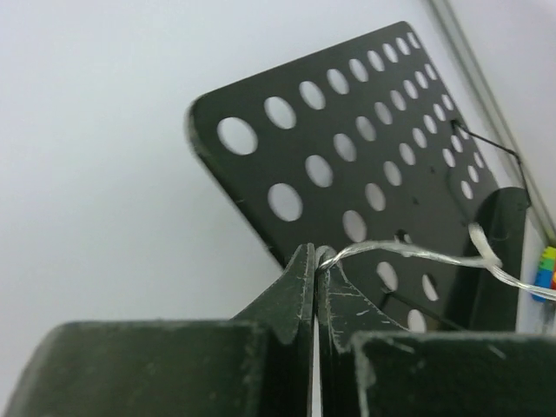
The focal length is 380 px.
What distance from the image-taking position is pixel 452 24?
1.982 feet

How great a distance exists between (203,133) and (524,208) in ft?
1.361

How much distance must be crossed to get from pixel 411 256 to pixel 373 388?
0.861ft

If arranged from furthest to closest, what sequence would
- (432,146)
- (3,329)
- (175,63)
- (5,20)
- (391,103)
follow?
(432,146)
(391,103)
(175,63)
(5,20)
(3,329)

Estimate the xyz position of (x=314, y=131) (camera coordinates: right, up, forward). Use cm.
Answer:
(2.4, 5.0, 24.4)

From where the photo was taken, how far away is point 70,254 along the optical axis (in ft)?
0.796

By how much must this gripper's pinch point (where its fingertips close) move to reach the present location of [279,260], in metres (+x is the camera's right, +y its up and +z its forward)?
(-0.014, -0.007, 0.042)

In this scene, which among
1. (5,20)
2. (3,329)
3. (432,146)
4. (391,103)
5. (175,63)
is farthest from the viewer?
(432,146)

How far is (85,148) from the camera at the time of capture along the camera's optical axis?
0.841 feet

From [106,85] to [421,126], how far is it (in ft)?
0.926

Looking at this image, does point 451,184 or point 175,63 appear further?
point 451,184

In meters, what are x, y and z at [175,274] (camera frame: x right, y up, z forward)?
(-0.074, -0.048, 0.281)

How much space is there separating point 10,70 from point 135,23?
9.2cm

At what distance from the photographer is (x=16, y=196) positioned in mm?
228

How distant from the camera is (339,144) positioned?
26.0 centimetres

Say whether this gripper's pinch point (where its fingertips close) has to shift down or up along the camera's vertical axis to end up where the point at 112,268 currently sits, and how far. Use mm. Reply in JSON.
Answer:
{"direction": "down", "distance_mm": 20}

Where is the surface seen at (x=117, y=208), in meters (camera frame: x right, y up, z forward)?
(-0.107, 0.000, 0.264)

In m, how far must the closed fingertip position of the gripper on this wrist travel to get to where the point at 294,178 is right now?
0.077

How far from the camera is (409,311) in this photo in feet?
0.826

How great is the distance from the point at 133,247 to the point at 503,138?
70.3 centimetres

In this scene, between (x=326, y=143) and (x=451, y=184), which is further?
(x=451, y=184)

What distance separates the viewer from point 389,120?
1.069 ft

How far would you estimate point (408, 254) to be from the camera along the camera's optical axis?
0.270m

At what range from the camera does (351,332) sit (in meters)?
0.071

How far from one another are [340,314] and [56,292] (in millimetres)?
212

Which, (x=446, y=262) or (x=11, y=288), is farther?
(x=446, y=262)

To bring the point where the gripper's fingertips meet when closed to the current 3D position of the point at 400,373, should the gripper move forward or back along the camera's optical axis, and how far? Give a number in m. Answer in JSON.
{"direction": "back", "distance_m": 0.118}
